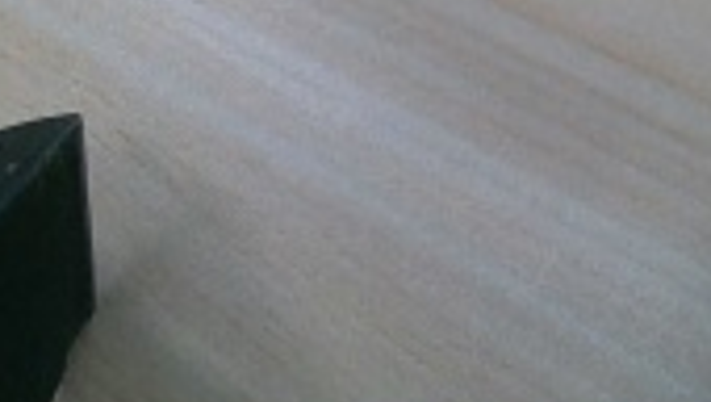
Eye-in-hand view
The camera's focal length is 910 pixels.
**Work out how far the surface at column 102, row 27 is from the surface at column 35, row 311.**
5.3 cm

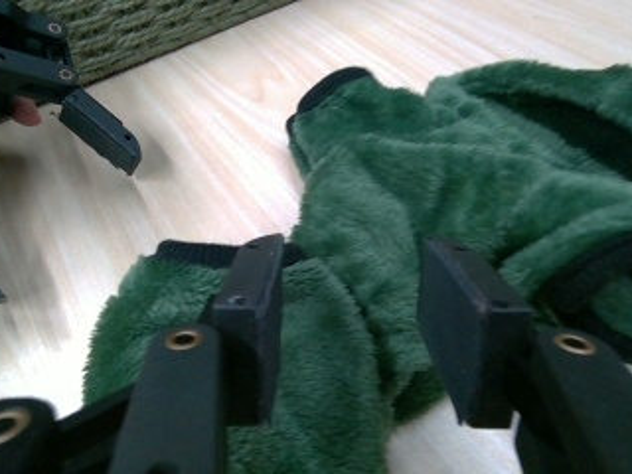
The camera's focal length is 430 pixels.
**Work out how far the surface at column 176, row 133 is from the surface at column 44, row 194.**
7.7 cm

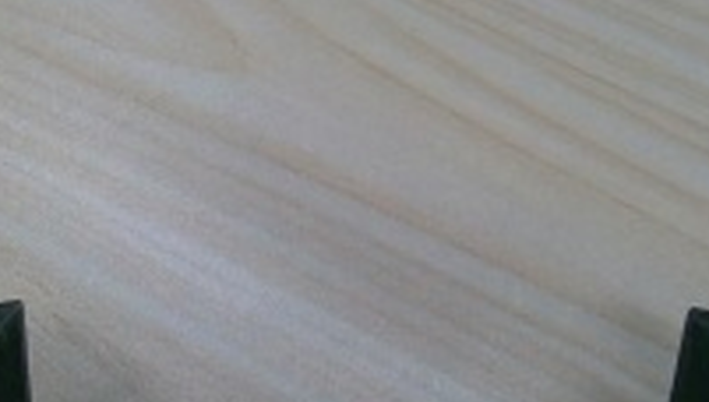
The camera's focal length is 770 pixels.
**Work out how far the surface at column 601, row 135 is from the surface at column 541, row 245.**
2.5 cm

